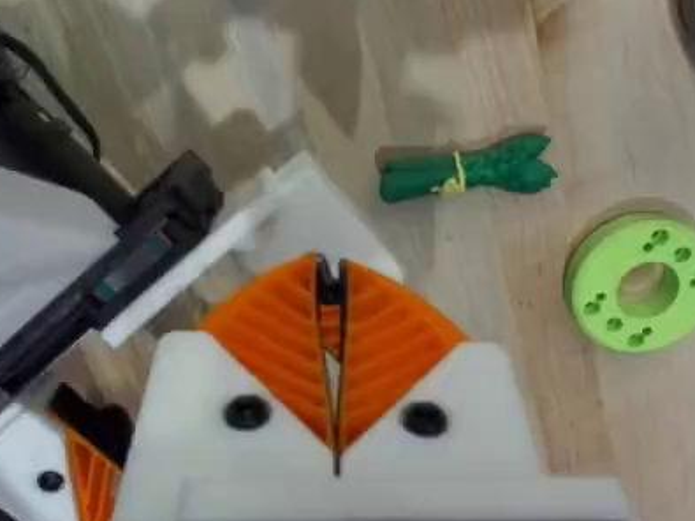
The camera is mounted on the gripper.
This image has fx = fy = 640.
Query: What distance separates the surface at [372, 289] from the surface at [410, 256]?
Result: About 10 inches.
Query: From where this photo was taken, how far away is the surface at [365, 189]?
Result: About 15 inches.
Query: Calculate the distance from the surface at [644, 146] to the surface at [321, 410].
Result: About 13 inches.
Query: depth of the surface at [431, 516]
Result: About 4 inches.
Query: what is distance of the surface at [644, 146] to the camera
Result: About 15 inches.
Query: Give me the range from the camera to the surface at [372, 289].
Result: About 6 inches.
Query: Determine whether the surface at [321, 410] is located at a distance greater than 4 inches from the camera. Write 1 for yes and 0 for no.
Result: 1
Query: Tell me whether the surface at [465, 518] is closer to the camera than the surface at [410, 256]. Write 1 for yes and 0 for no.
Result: 1
